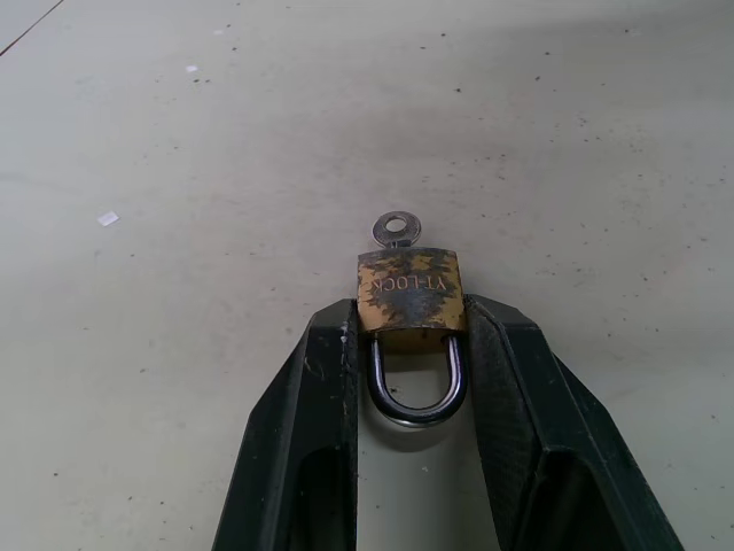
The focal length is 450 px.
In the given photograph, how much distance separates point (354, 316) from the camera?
0.299 feet

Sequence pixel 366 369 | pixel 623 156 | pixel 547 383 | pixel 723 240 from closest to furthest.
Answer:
pixel 547 383 < pixel 366 369 < pixel 723 240 < pixel 623 156

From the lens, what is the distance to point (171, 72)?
185mm

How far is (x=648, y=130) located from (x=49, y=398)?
6.96 inches

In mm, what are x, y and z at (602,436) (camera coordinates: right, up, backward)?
(32, -22, -61)

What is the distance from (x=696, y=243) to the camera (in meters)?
0.11

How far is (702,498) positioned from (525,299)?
4.8 cm

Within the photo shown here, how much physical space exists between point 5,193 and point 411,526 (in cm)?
15.5

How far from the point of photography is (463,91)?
0.525 ft

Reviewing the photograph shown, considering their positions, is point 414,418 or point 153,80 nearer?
point 414,418

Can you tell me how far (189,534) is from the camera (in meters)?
0.08

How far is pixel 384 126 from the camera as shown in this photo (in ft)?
0.49

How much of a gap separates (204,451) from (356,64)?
0.497ft

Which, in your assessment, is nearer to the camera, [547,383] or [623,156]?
[547,383]

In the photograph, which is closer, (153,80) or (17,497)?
(17,497)

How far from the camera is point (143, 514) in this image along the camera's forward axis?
0.08m

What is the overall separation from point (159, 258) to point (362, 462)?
7.6cm

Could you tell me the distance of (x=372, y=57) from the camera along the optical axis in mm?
181

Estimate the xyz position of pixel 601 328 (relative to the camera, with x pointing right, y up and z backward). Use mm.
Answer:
(51, -11, -98)

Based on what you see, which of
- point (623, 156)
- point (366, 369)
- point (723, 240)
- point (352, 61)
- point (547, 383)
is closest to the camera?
point (547, 383)

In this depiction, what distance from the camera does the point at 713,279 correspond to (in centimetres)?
10.4

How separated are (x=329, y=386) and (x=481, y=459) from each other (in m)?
0.03

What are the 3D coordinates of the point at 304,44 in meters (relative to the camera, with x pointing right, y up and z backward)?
(-0.027, 0.100, -0.193)
